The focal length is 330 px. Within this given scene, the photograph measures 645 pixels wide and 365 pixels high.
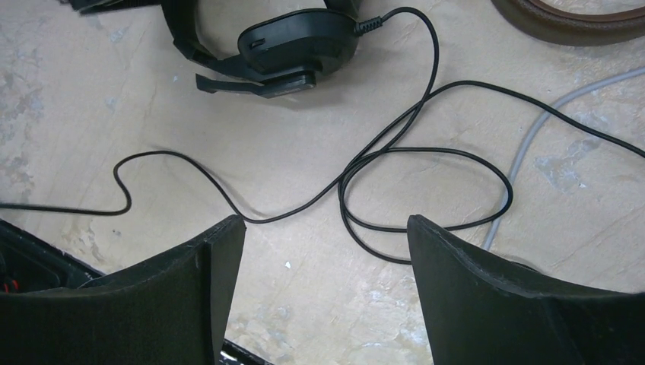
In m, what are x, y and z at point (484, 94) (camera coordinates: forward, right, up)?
(0.249, 0.118, 0.071)

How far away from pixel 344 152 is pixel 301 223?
74 millimetres

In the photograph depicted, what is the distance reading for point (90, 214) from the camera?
36.1 centimetres

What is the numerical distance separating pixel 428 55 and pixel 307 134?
11.6cm

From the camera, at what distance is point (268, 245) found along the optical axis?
0.304 m

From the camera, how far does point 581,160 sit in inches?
9.20

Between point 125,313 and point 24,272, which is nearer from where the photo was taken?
point 125,313

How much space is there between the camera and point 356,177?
0.279m

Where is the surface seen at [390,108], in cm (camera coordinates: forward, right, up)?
(26.8, 5.0, 6.5)

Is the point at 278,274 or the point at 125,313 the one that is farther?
the point at 278,274

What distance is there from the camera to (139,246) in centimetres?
34.5

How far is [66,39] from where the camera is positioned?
1.171ft

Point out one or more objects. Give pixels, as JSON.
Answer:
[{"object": "loose cable", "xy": [426, 149]}]

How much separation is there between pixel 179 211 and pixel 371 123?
0.207 m

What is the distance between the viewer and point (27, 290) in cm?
37.8

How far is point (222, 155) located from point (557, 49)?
0.284 metres

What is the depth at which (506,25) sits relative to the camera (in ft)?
0.793

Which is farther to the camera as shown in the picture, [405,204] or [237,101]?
[237,101]
